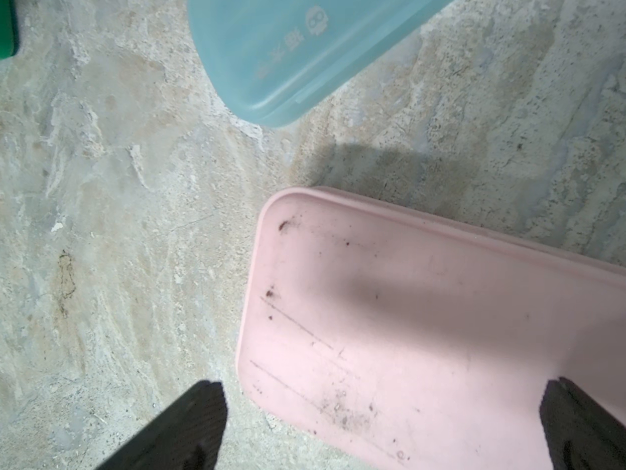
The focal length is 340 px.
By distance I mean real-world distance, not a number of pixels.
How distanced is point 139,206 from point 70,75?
8.5 cm

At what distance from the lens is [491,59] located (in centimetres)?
11.4

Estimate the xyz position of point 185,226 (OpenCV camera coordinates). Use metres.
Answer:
(-0.066, -0.006, 0.196)

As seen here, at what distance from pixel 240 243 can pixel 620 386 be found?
6.26 inches

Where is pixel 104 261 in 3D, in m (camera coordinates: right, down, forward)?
(-0.121, 0.014, 0.228)

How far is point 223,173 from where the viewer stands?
0.588ft

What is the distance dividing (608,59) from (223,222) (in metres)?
0.177

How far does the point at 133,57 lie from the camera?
0.196m

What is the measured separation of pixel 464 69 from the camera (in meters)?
0.118

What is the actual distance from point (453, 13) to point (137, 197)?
0.610 ft

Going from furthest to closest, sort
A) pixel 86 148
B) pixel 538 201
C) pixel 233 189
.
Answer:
pixel 86 148
pixel 233 189
pixel 538 201

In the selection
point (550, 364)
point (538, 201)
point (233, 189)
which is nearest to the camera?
point (550, 364)

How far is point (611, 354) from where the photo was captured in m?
0.083

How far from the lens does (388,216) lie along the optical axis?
11.4 centimetres

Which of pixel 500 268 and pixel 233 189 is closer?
pixel 500 268

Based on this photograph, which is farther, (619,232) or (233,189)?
(233,189)

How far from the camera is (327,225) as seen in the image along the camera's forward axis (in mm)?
123

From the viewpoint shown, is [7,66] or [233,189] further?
[7,66]

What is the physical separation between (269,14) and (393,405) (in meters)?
0.148

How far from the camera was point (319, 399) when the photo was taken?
0.132 m

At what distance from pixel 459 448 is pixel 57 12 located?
0.292 metres

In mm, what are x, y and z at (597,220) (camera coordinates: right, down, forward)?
(102, -5, 104)

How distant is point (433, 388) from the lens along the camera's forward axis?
111mm
